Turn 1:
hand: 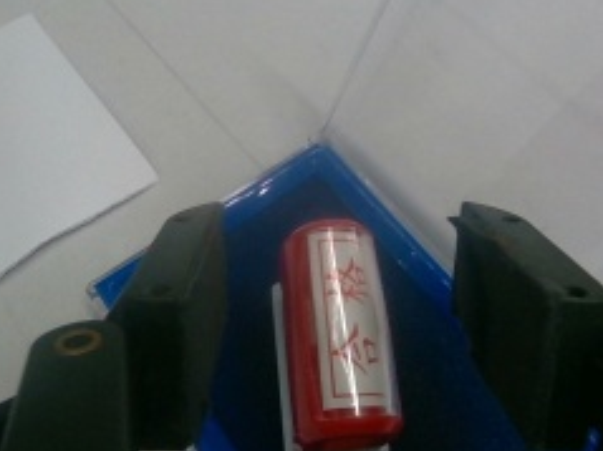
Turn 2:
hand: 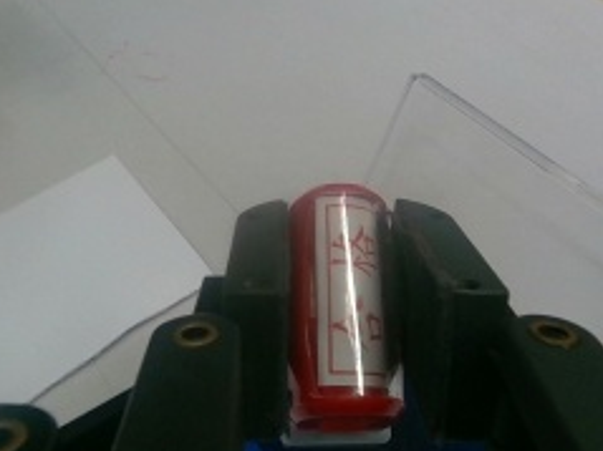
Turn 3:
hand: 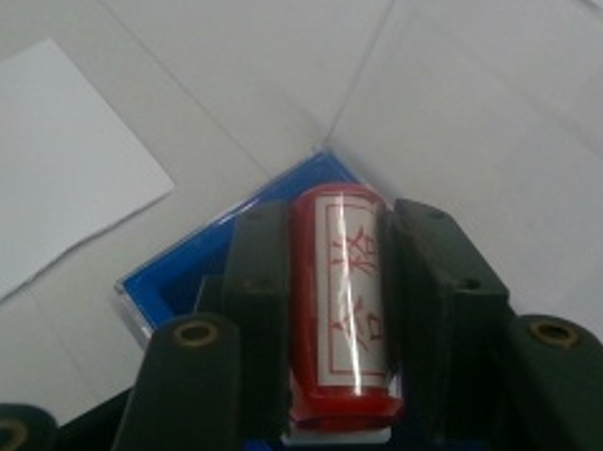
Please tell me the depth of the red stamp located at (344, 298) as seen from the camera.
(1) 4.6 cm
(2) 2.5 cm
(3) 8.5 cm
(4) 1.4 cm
(3) 8.5 cm
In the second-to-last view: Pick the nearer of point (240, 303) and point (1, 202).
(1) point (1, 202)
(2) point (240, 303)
(2) point (240, 303)
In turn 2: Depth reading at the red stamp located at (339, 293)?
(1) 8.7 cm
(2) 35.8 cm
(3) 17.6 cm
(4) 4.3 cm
(1) 8.7 cm
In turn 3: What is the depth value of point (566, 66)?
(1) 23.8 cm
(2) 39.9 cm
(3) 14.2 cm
(1) 23.8 cm
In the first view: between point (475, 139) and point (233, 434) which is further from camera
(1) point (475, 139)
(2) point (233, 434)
(1) point (475, 139)
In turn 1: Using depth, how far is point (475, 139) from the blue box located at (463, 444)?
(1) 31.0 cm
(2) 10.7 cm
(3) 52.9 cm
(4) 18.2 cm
(2) 10.7 cm
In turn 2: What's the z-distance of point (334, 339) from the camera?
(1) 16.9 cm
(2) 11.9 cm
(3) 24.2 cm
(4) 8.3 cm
(4) 8.3 cm
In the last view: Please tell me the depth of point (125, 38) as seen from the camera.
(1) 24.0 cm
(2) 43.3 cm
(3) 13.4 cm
(1) 24.0 cm
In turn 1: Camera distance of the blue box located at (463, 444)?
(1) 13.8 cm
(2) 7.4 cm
(1) 13.8 cm
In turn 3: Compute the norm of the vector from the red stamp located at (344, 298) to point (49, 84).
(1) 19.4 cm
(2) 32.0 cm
(1) 19.4 cm
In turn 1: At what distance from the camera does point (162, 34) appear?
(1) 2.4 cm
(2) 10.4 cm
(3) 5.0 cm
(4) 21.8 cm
(4) 21.8 cm
